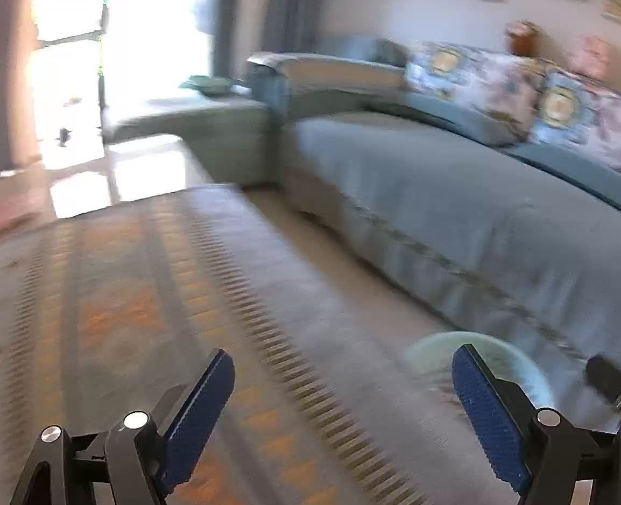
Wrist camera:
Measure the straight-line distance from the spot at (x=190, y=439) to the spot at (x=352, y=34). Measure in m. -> The segment joining the spot at (x=190, y=439) and the spot at (x=352, y=34) has a length of 2.6 m.
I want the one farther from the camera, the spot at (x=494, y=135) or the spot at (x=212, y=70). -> Between the spot at (x=494, y=135) and the spot at (x=212, y=70), the more distant from the lens is the spot at (x=212, y=70).
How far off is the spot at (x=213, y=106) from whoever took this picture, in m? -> Along the camera's viewing axis, the spot at (x=213, y=106) is 1.3 m out.
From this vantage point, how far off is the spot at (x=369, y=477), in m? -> From the look of it, the spot at (x=369, y=477) is 0.2 m from the camera.
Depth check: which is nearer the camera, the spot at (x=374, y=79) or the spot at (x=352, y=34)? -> Depth-wise, of the spot at (x=374, y=79) and the spot at (x=352, y=34), the nearer is the spot at (x=374, y=79).
